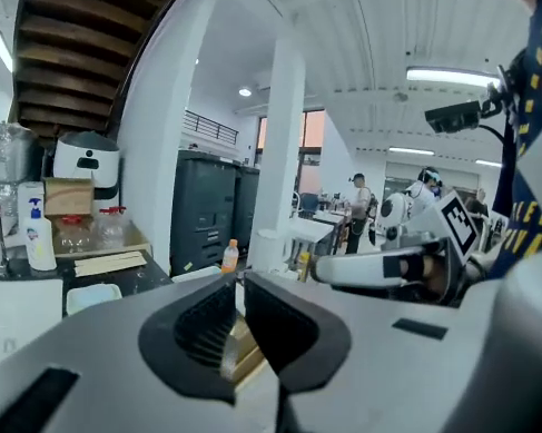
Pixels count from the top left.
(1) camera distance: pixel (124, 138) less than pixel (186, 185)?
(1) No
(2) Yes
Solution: 1
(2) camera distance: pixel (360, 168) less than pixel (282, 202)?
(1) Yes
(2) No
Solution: 2
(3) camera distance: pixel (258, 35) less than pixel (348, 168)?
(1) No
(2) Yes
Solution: 2
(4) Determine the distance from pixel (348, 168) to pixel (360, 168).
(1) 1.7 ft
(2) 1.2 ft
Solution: 2
